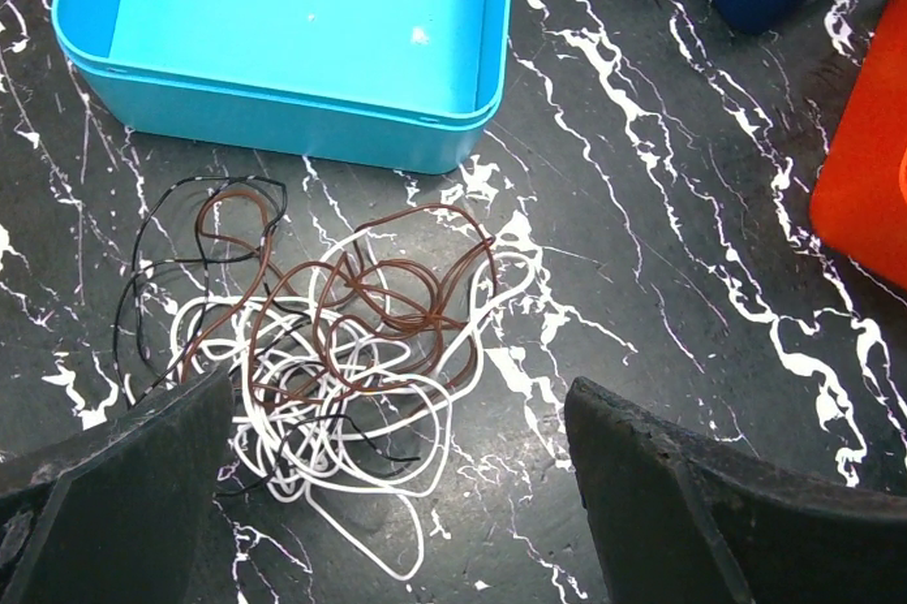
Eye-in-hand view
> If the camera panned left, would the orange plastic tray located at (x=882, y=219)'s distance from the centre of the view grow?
yes
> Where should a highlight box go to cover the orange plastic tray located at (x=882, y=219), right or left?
right
